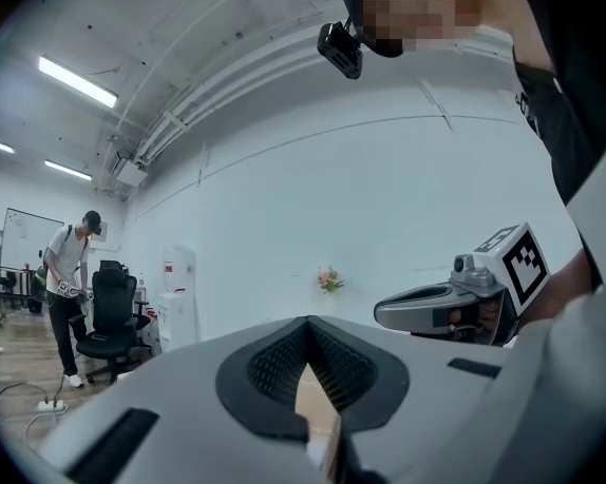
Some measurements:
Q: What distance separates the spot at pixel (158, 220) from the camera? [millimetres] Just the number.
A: 2002
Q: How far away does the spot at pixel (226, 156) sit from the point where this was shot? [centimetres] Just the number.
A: 152.5
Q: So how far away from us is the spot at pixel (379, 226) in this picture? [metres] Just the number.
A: 0.858
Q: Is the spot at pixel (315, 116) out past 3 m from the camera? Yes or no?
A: no
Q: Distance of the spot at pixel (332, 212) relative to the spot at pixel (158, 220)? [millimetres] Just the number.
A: 2659
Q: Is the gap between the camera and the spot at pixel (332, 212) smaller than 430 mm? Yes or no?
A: no
